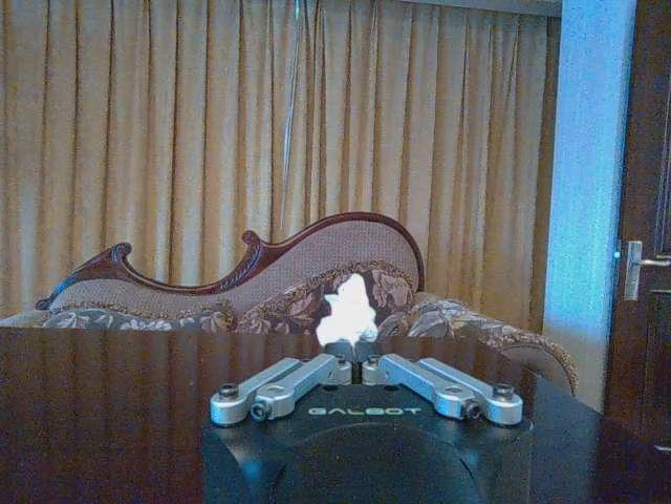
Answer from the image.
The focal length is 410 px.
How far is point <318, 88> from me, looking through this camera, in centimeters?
238.7 cm
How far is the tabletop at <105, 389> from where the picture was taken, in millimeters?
460 mm
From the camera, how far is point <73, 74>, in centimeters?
223.1 cm
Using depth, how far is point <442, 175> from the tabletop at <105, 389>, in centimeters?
233.9 cm
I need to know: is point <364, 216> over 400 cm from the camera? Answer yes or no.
no
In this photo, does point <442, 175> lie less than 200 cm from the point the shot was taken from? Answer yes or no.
no
